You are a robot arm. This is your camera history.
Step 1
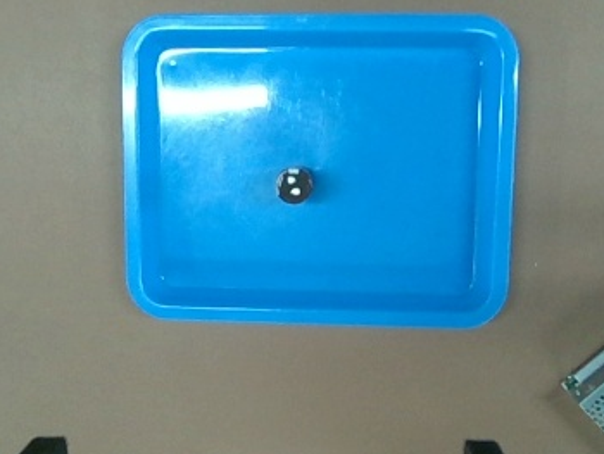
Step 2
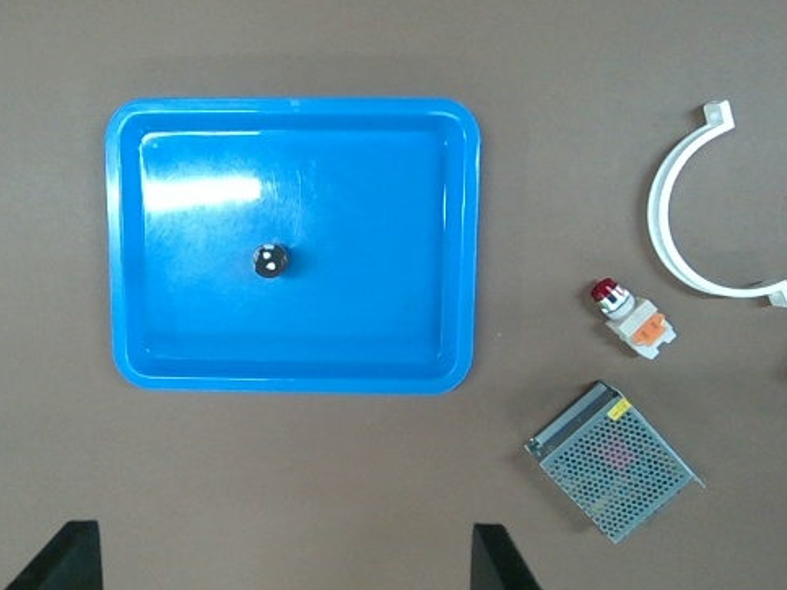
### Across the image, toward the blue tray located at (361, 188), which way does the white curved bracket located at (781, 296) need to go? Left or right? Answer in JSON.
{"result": "left"}

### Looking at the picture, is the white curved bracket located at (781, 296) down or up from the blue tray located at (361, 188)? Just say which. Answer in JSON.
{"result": "down"}

